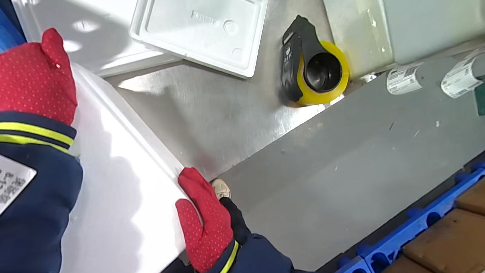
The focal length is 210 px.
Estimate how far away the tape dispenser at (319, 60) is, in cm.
44.0
